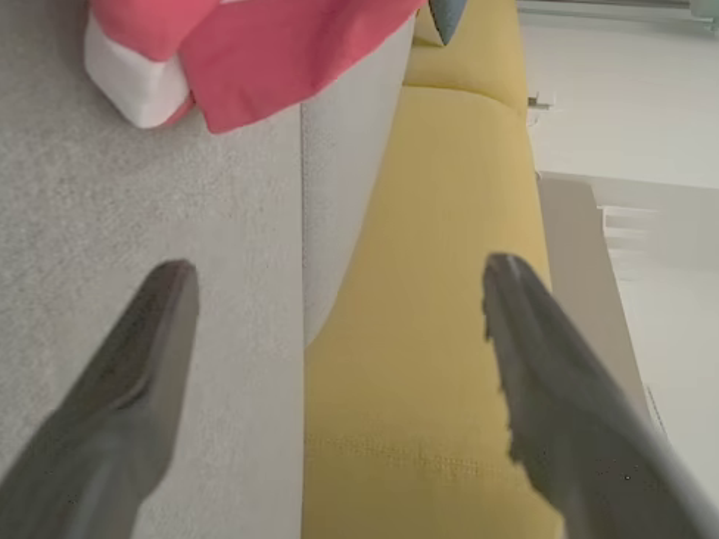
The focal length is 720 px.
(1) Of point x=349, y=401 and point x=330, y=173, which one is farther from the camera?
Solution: Point x=349, y=401.
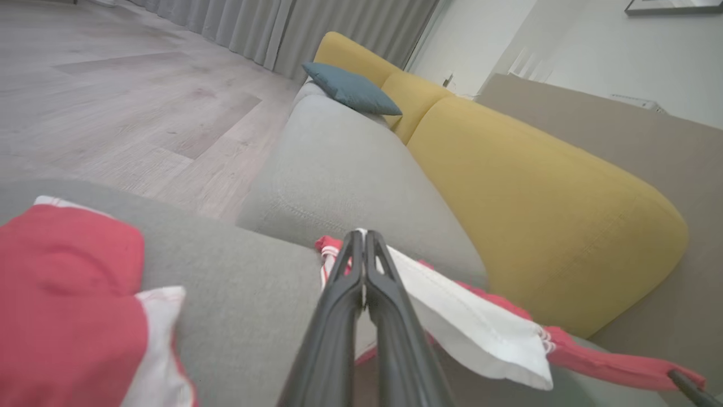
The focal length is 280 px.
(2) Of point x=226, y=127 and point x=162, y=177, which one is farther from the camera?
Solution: Point x=226, y=127.
